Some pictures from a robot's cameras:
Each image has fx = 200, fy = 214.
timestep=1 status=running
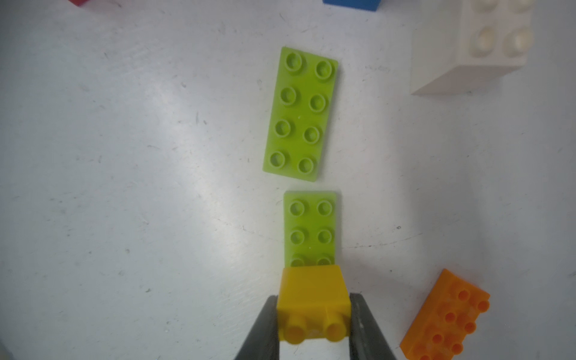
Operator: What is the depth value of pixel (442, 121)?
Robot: 13 centimeters from the camera.
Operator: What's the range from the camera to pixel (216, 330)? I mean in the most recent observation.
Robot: Close to 14 centimeters.
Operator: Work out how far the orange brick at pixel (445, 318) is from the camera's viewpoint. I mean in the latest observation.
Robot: 13 centimeters.
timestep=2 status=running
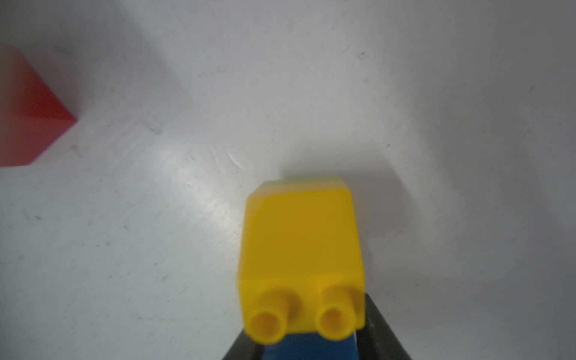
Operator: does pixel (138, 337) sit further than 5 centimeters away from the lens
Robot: yes
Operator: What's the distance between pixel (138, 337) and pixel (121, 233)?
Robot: That's roughly 5 centimeters.
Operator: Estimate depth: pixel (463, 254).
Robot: Approximately 10 centimeters.
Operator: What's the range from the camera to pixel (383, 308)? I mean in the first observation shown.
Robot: That's 14 centimeters.
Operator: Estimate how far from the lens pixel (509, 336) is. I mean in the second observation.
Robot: It's 11 centimeters away.
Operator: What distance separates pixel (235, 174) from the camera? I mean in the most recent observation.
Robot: 9 centimeters or so.
